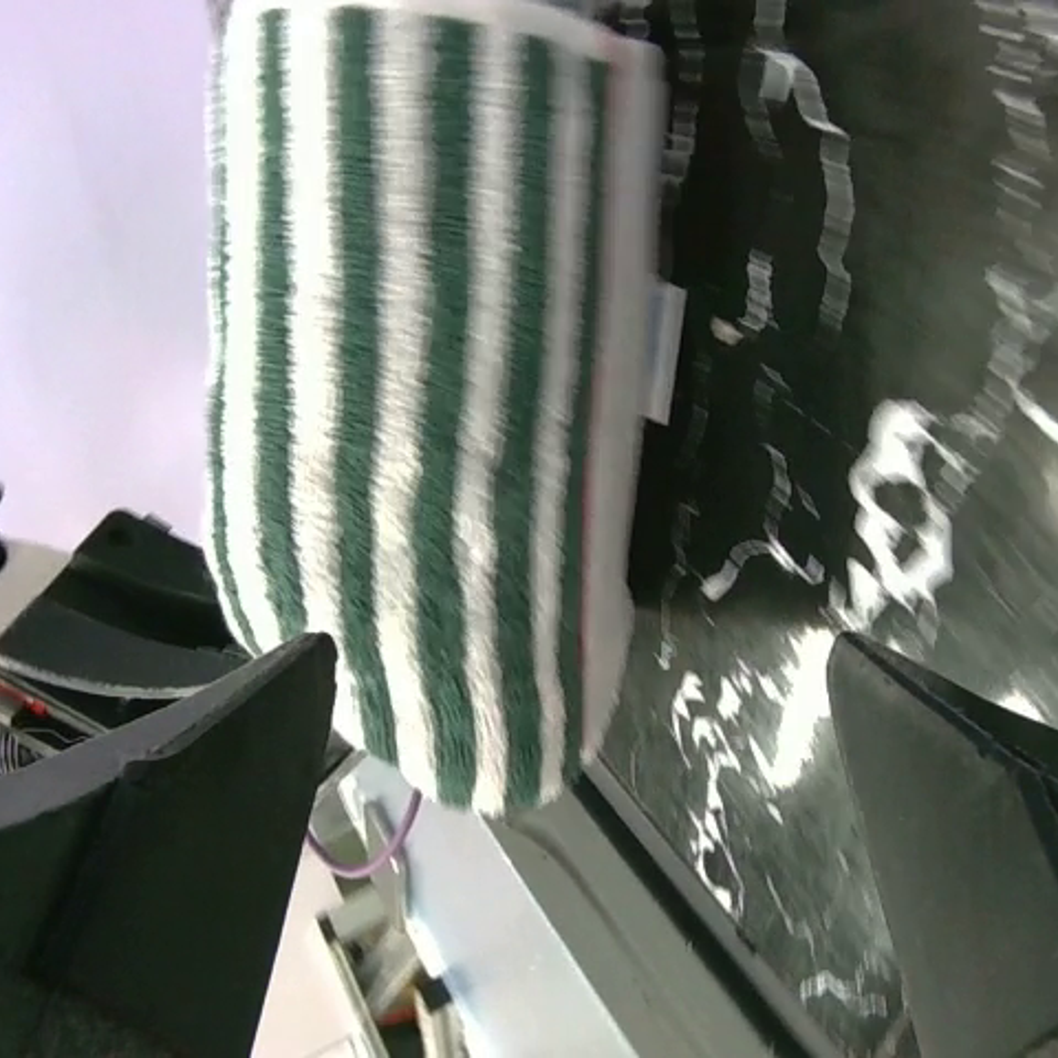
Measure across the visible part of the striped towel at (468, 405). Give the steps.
Real span ~ 9.1 cm
Edges: (213, 391), (636, 415)
Span in the image = sqrt((636 - 213)**2 + (415 - 391)**2) = 424 px
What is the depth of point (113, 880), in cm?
7.9
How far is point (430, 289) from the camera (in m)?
0.166
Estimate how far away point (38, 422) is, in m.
0.622
